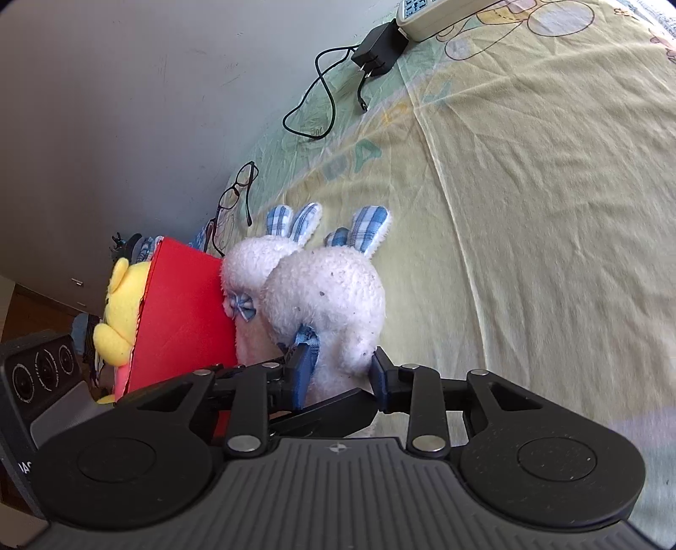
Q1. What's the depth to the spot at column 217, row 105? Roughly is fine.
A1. ~561 mm

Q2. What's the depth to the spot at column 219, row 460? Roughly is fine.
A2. ~51 mm

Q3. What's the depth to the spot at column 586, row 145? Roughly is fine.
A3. ~122 mm

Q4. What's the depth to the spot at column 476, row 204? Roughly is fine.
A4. ~175 mm

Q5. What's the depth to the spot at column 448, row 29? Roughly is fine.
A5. ~248 mm

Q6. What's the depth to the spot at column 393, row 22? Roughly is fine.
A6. ~292 mm

